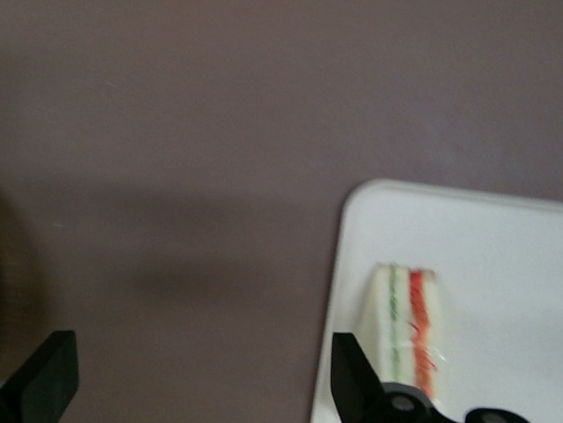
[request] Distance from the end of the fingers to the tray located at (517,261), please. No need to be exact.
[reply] about 32 centimeters
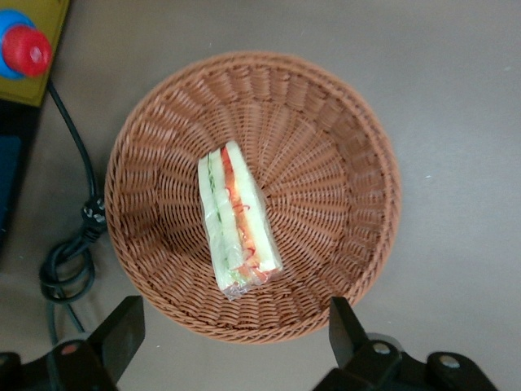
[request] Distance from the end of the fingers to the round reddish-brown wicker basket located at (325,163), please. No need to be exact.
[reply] about 22 centimeters
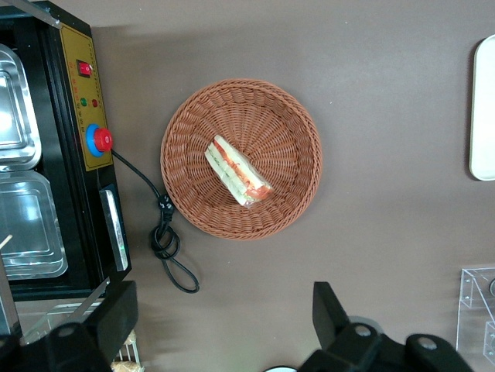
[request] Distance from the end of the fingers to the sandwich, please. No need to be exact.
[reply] about 35 centimeters
